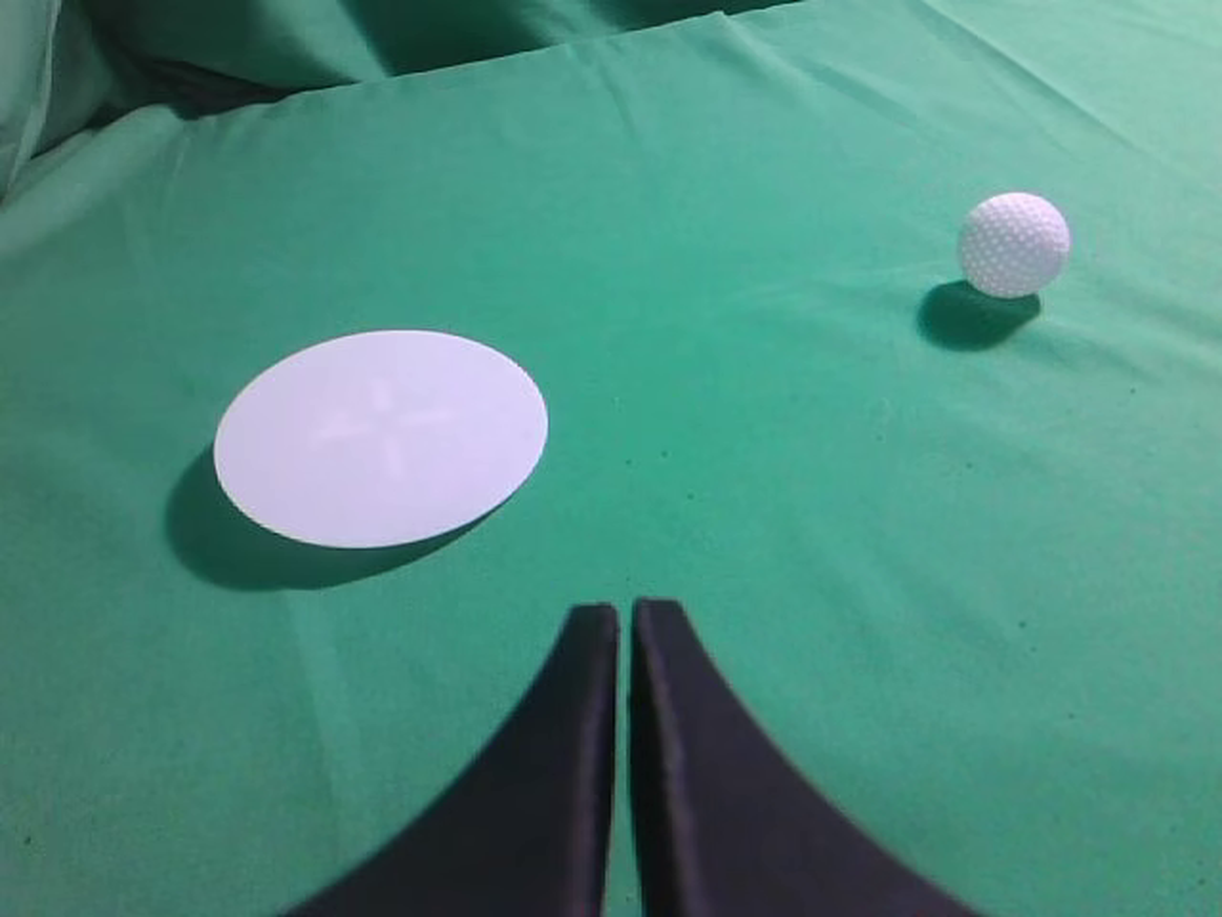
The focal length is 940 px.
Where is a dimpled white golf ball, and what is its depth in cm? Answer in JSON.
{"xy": [1016, 237], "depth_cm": 34.6}
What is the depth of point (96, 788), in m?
0.253
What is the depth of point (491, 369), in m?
0.369
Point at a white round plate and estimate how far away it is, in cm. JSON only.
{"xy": [379, 438], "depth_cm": 34.0}
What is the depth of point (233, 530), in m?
0.323
